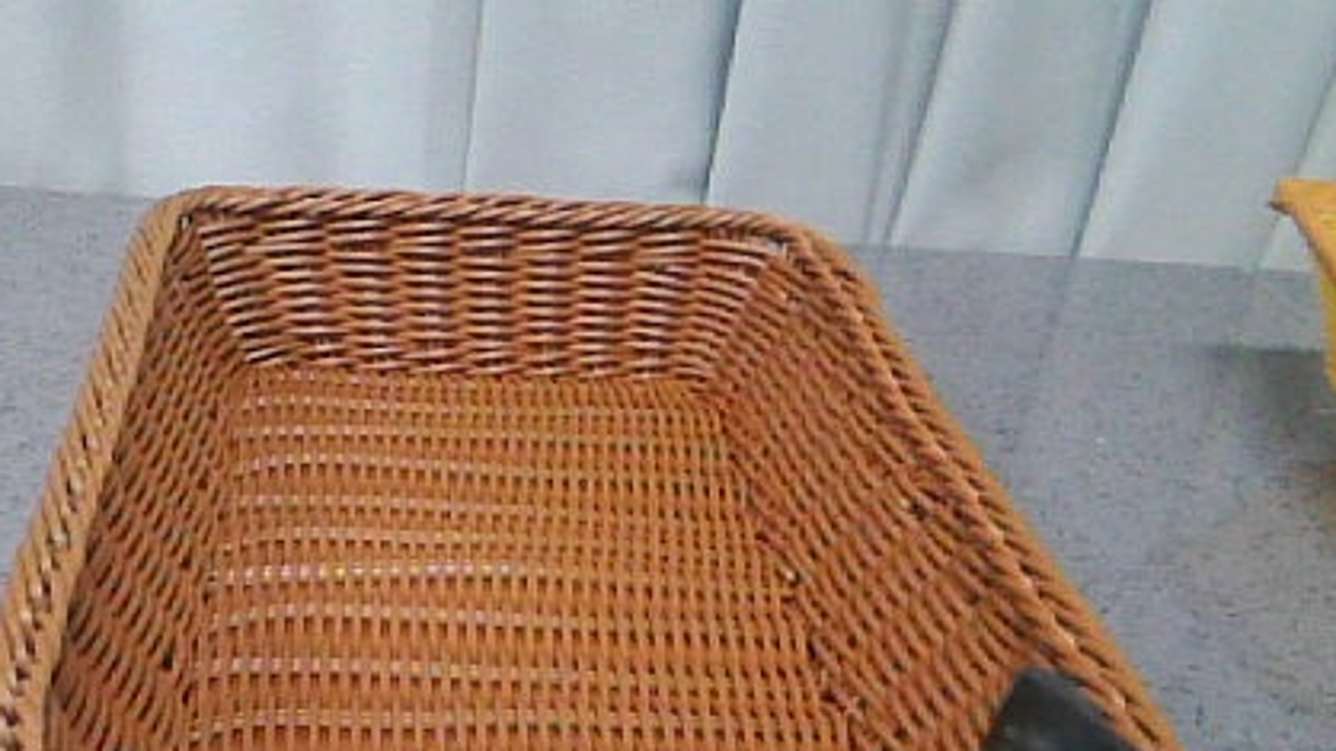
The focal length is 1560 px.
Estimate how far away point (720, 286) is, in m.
0.565
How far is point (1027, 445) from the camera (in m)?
0.581
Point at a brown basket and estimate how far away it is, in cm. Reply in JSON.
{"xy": [525, 586], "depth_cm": 45.0}
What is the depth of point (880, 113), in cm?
72.6
